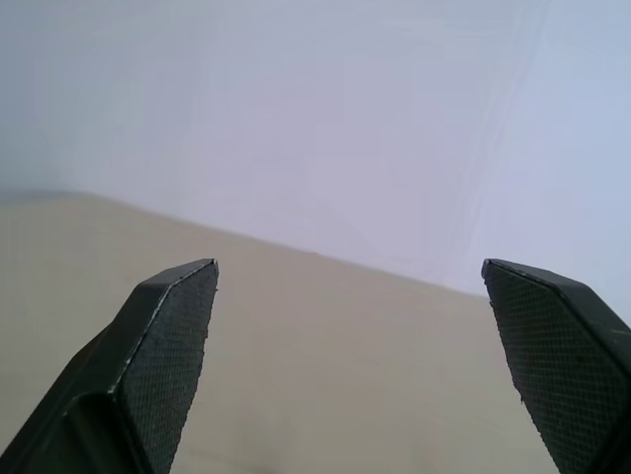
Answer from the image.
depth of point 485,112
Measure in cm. 50.2 centimeters.
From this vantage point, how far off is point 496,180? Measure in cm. 51.4 centimeters.
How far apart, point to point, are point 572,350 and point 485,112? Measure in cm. 50.2 centimeters.
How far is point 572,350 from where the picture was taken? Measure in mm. 68 millimeters.
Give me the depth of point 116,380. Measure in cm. 5.7 centimeters.
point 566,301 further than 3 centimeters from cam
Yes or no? Yes.
